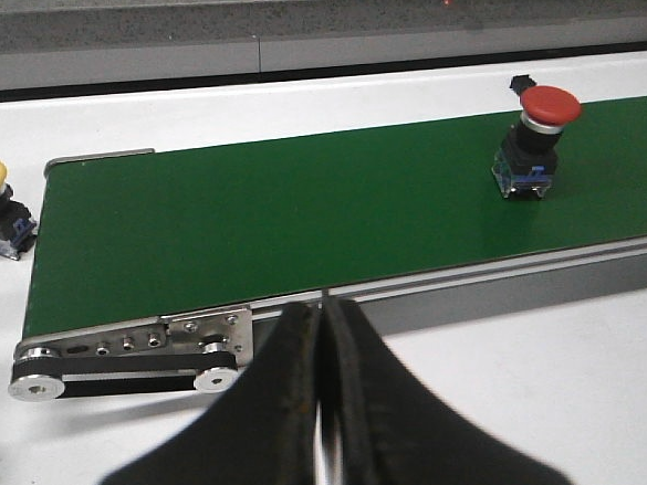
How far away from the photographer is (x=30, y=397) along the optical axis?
0.300 metres

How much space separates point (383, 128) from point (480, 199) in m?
0.102

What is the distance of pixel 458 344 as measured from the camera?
1.302 ft

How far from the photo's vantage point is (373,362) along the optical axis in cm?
9.0

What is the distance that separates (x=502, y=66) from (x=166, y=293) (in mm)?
498

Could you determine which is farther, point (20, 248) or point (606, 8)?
point (606, 8)

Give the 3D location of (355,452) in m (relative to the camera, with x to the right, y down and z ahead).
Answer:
(0.004, 0.026, 0.070)

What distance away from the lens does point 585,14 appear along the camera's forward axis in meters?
0.611

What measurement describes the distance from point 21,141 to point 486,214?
1.405ft

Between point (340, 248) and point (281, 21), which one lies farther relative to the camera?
point (281, 21)

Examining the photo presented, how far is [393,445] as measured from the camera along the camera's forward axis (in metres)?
0.066

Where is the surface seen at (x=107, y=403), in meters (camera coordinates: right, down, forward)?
(-0.138, 0.103, 0.356)

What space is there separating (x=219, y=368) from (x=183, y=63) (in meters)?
0.369

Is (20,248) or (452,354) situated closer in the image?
(452,354)

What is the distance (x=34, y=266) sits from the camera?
339 mm

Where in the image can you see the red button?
[539,143]

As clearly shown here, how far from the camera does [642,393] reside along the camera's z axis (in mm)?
377

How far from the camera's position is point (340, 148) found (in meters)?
0.423
